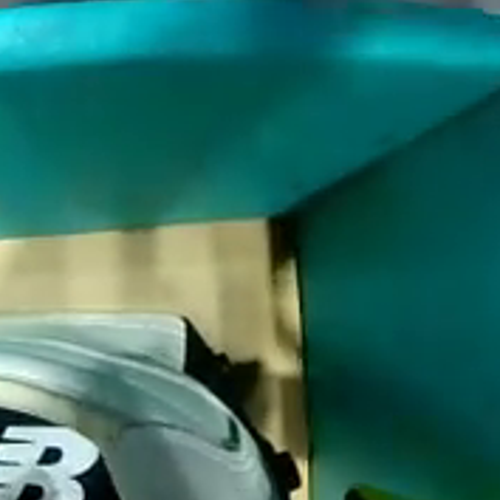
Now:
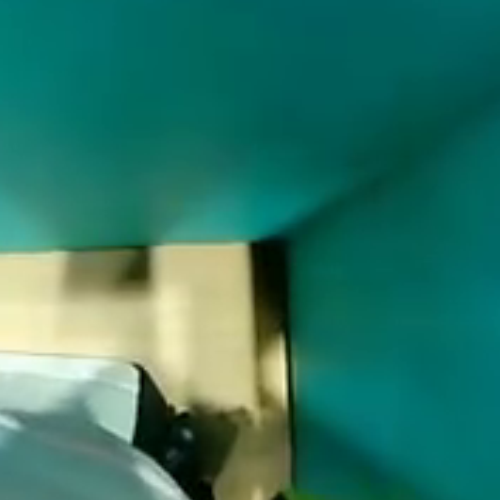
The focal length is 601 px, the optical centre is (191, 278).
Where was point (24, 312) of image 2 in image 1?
[83, 279]
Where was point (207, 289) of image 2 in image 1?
[232, 256]
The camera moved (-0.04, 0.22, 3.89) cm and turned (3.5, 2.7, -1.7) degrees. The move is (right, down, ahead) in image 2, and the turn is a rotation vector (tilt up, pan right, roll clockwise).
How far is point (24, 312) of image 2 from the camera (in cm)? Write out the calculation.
Match in image 1: (83, 279)
Lens distortion: too large to triangulate
Depth ≈ 15.0 cm
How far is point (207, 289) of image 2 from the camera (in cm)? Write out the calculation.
Match in image 1: (232, 256)
Lens distortion: small
With the camera's turn undone = (232, 256) rotated by (-3.5, -2.7, 1.7) degrees = (204, 294)
Shift in y = 294 − 289 = 5 px, too small to triangulate
Depth ≈ 15.8 cm
